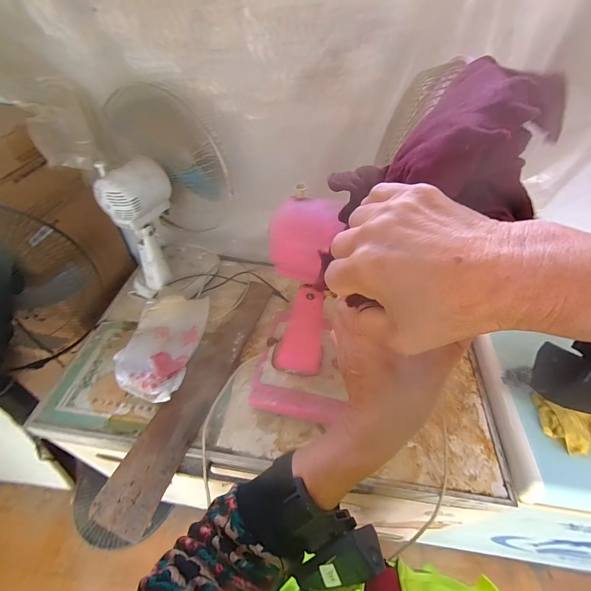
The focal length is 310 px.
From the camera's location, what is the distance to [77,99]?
2.188 ft

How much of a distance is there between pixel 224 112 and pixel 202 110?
5.1 cm

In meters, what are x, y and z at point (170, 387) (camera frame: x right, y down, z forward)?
(-0.261, 0.192, 0.641)

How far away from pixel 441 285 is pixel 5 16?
999mm

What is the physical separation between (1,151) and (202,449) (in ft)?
2.311

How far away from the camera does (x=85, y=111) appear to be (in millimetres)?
689

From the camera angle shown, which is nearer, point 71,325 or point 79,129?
point 79,129

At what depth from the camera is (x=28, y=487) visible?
3.915ft

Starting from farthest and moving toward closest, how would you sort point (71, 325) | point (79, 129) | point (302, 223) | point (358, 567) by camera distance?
point (71, 325) → point (79, 129) → point (302, 223) → point (358, 567)

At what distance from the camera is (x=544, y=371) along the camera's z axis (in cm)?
18.1

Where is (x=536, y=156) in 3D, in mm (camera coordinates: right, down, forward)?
(559, -322, 713)

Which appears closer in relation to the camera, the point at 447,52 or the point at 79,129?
the point at 447,52

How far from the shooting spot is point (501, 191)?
0.212m

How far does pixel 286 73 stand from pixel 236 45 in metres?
0.111

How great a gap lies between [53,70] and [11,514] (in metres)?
1.474

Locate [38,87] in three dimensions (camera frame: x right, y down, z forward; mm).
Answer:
(-596, -482, 711)

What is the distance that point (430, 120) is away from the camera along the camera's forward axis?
0.695 ft

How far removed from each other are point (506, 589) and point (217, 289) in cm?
154.3

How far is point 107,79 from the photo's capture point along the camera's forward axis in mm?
696

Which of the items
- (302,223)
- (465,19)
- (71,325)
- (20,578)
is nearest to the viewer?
(302,223)

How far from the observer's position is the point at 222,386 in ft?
2.150

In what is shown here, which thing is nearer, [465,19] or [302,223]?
[302,223]

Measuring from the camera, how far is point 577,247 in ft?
0.459
